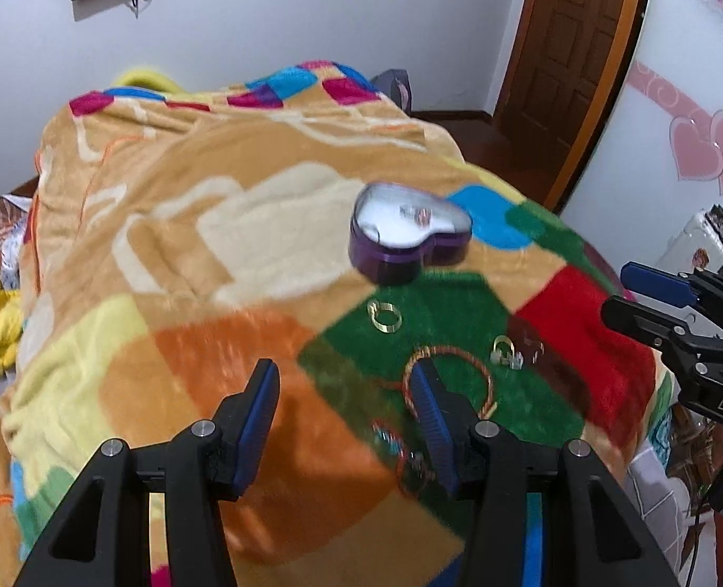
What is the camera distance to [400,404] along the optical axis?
175 mm

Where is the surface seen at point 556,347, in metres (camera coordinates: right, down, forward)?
(0.145, 0.040, 0.207)

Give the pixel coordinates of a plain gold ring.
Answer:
(384, 316)

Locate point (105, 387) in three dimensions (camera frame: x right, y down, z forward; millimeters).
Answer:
(-131, 50, 123)

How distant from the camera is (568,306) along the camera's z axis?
0.754ft

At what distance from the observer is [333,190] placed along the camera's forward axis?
309 millimetres

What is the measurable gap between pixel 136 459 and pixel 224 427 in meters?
0.028

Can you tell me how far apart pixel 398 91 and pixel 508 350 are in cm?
138.9

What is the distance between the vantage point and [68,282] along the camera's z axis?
217 mm

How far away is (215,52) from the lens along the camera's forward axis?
3.066 ft

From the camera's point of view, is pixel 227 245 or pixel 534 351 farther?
pixel 227 245

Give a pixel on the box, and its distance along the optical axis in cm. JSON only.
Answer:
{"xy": [409, 241], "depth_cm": 22.2}

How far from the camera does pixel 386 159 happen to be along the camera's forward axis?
0.355m

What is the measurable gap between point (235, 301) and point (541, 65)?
2.075 meters

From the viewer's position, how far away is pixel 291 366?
17.5cm

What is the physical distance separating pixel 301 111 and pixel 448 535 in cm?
70.8

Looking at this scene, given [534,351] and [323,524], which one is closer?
[323,524]

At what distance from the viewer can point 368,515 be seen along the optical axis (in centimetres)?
12.3

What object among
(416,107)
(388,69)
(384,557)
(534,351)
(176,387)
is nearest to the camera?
(384,557)
